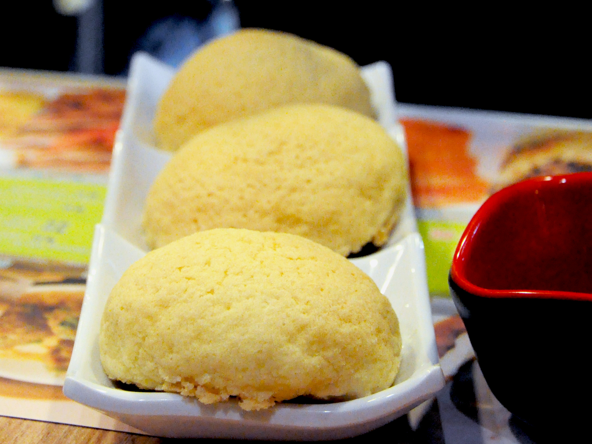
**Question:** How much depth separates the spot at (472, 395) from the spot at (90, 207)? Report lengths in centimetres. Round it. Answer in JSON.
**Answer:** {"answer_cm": 8}

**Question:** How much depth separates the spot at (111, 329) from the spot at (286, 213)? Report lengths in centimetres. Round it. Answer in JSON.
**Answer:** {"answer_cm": 4}

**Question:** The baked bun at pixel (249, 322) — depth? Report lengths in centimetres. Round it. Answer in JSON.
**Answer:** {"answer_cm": 24}

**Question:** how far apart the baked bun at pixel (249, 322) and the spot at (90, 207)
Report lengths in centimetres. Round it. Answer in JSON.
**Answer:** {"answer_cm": 13}

